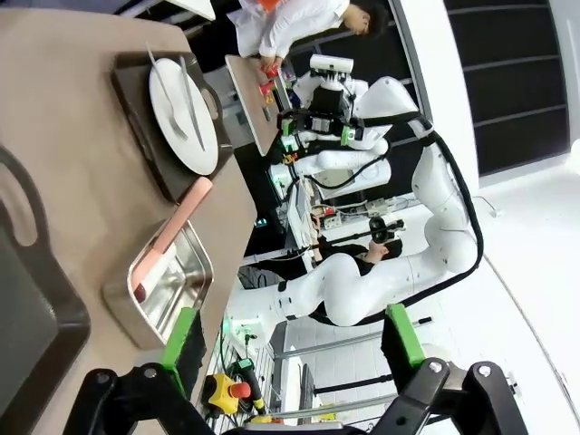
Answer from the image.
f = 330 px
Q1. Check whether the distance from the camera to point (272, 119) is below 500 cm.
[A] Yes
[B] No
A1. A

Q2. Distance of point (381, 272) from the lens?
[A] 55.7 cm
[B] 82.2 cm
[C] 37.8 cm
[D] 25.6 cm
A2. B

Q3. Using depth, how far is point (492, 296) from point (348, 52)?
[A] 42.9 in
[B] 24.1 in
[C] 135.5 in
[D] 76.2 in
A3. C

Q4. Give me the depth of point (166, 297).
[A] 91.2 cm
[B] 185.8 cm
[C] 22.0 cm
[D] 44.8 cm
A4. D

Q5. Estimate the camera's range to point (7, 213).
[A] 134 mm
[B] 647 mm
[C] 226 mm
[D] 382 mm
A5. C

